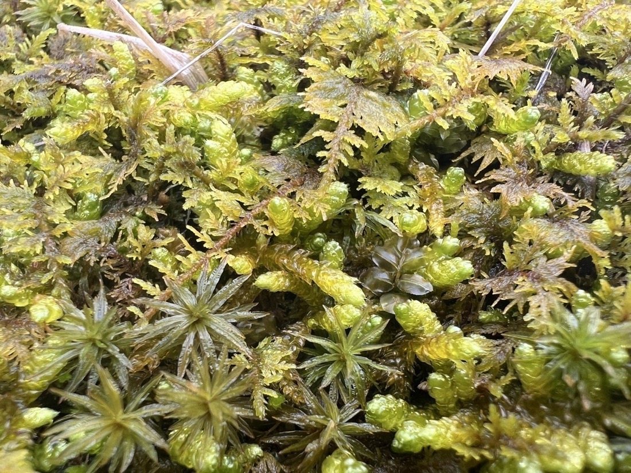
Query: How long is the broken stem fragment located at (216, 46) in actual size? Report lengths in m. Just the number.
Result: 0.018
Query: Checking: how far is the broken stem fragment located at (216, 46) from my camera right now? Report lengths in m. Just the number.
Result: 0.075
Query: Report the depth value at the small green moss bud located at (581, 163). Report lengths in m. Just the number.
Result: 0.064
